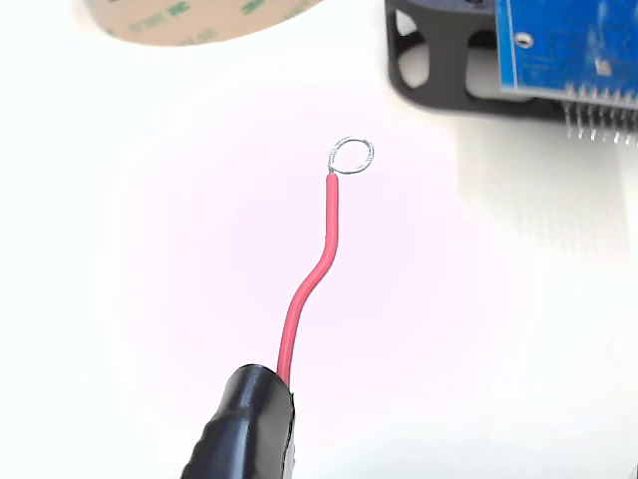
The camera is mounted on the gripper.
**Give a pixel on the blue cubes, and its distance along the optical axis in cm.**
blue cubes not found

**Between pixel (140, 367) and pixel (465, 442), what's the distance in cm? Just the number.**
15.1

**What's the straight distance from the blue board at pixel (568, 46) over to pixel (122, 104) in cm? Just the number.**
26.2

